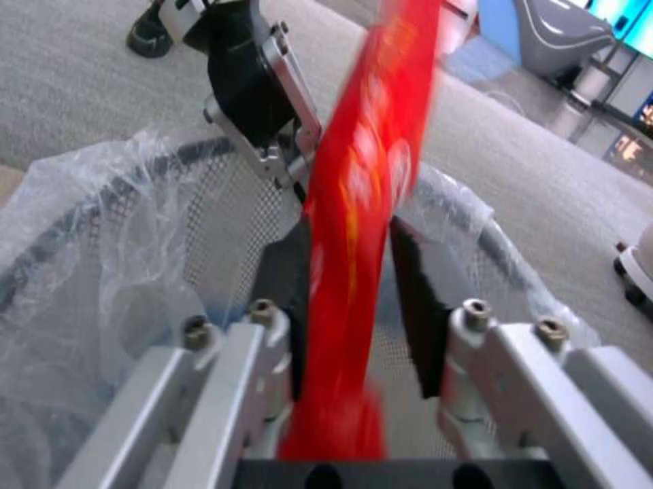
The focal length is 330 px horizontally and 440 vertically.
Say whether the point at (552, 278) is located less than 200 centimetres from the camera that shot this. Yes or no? yes
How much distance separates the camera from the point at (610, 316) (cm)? approx. 96.4 centimetres
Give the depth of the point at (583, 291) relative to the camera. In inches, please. approx. 38.3 inches
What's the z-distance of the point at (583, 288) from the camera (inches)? approx. 38.3 inches
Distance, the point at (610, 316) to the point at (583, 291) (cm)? approx. 9.4 centimetres
